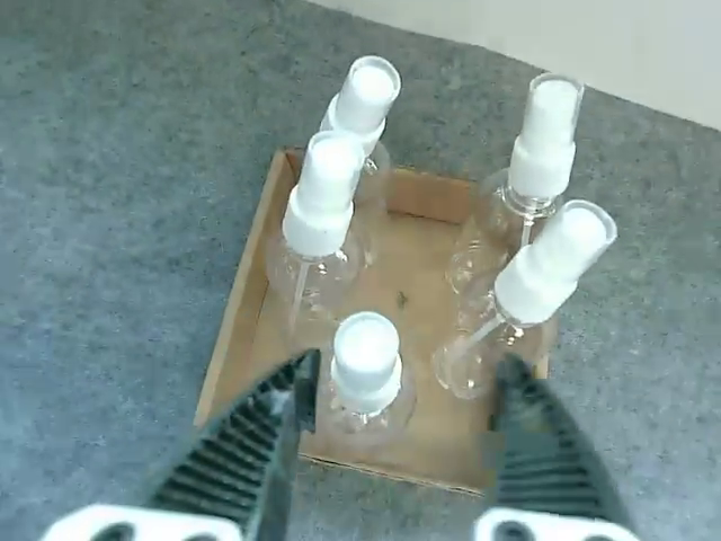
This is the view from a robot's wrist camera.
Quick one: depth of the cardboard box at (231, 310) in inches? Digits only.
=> 9.6
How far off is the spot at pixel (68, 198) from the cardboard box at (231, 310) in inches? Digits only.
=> 5.8
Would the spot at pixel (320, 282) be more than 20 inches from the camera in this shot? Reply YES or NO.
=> NO.
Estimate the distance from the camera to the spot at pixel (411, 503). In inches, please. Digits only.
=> 10.0
